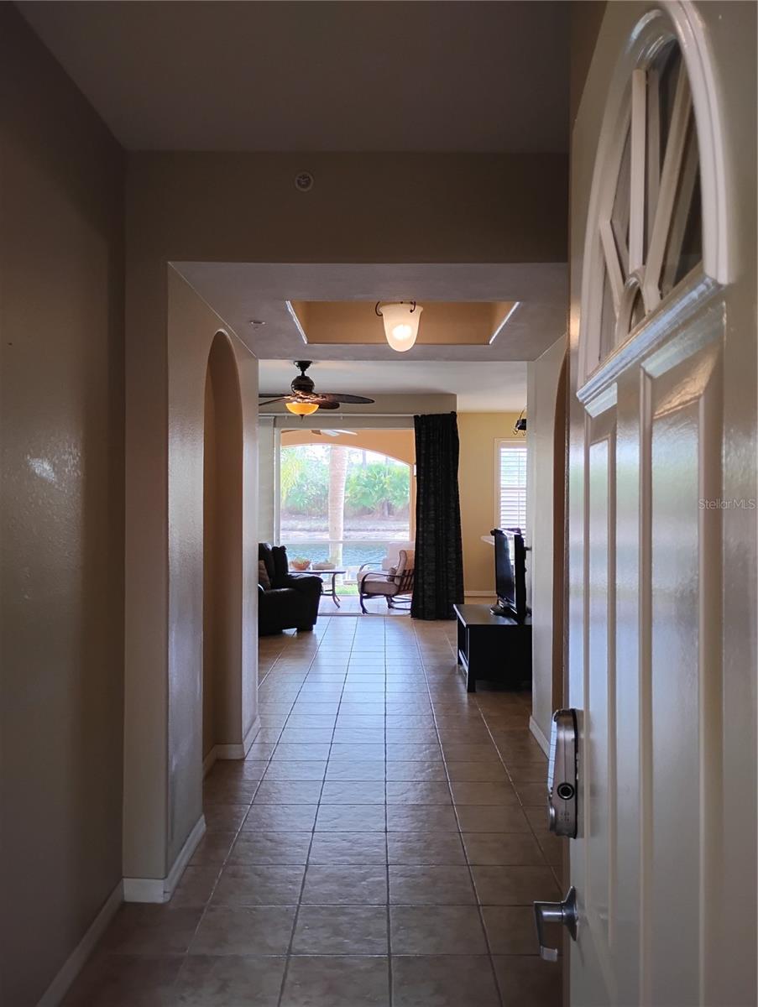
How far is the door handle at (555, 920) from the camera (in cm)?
114.1
